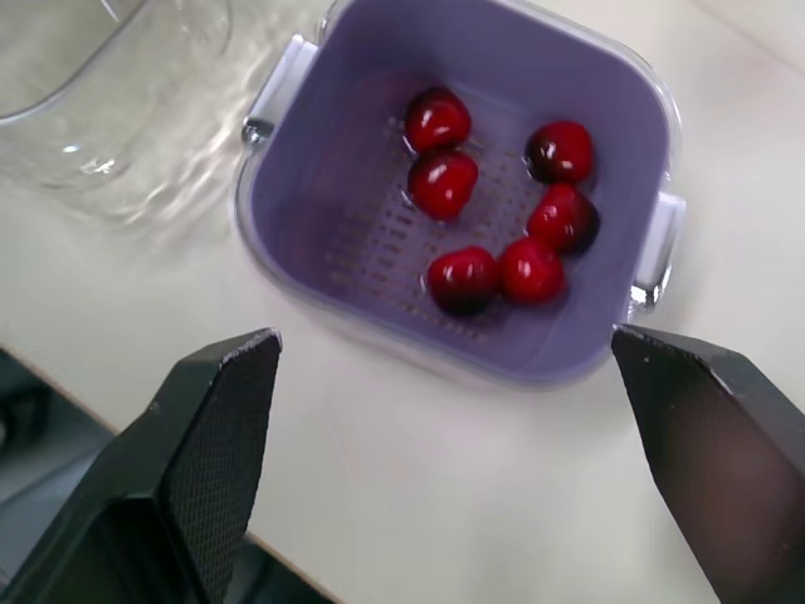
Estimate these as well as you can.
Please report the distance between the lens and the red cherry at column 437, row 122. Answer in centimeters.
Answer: 22.5 cm
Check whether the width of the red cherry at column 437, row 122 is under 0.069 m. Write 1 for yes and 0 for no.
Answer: 1
